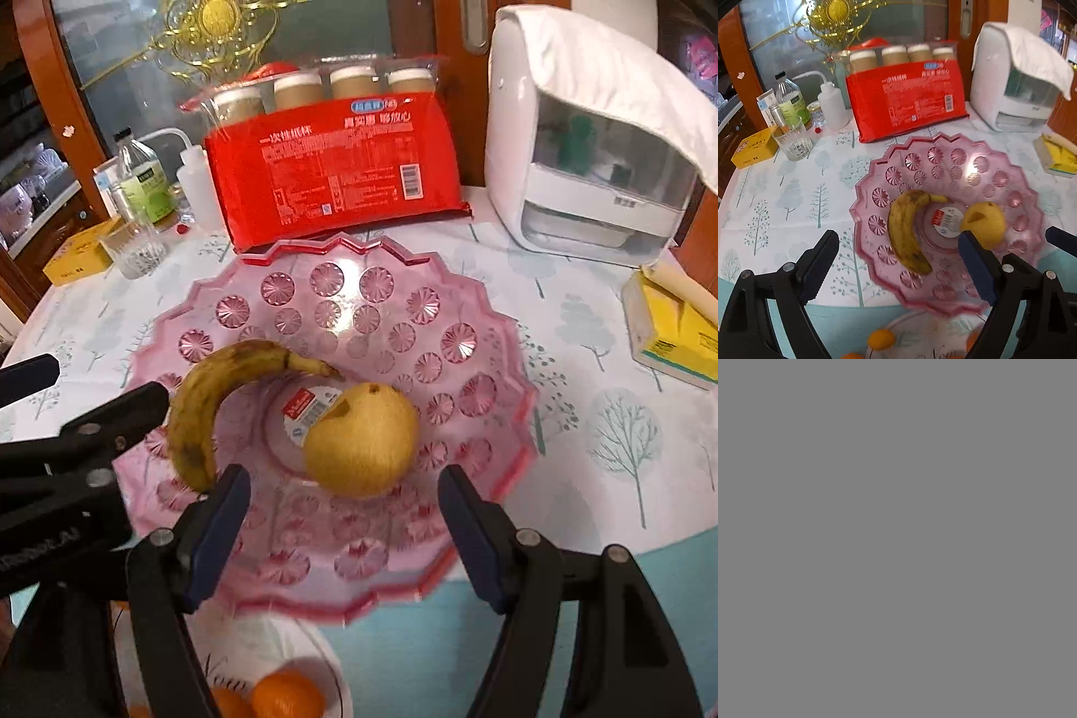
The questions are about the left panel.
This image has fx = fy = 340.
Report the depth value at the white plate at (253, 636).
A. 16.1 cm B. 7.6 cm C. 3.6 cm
A. 16.1 cm

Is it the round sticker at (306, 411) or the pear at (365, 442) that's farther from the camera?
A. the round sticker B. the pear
A. the round sticker

